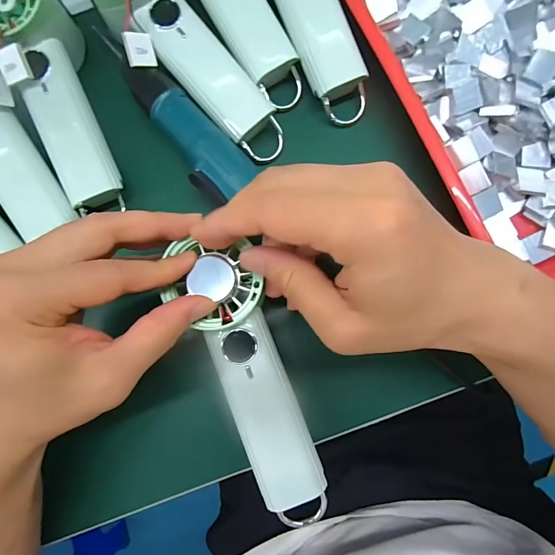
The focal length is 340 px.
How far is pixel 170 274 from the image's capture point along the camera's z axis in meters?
0.19

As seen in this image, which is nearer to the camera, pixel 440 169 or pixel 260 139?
pixel 440 169

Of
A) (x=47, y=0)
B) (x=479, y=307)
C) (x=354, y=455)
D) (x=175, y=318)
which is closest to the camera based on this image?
(x=479, y=307)

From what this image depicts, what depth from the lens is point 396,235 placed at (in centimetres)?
13.0

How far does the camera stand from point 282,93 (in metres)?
0.28

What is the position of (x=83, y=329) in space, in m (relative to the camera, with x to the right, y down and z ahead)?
(-0.094, 0.025, 0.162)

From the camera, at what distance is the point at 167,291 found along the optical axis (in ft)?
0.67

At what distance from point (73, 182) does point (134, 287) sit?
132mm

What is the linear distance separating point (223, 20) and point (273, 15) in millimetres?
37

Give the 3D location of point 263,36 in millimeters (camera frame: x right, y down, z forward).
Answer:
(-11, -179, 262)

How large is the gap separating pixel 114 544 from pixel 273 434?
98.9 centimetres

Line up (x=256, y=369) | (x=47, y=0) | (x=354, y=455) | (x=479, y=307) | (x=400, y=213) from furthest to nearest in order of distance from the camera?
(x=354, y=455)
(x=47, y=0)
(x=256, y=369)
(x=479, y=307)
(x=400, y=213)

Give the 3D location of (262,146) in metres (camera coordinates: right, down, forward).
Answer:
(-0.012, -0.101, 0.271)

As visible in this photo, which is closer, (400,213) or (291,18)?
(400,213)

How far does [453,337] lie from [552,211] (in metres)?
0.17

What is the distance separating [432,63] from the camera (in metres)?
0.27

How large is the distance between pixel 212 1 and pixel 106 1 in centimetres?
7.6

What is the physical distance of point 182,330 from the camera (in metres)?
0.19

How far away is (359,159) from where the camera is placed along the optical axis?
28.4 cm

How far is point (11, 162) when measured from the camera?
0.790ft

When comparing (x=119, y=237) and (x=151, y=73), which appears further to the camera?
(x=151, y=73)

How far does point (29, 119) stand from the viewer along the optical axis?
0.25 m

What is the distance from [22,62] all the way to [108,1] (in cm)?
7.6
